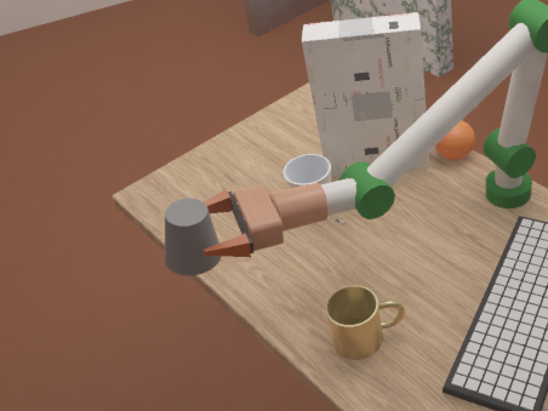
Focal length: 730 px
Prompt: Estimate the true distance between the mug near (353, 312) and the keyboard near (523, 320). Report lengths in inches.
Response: 9.8 in.

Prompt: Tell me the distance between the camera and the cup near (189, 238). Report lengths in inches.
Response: 38.7 in.

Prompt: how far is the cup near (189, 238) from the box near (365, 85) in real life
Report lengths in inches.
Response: 16.9 in.

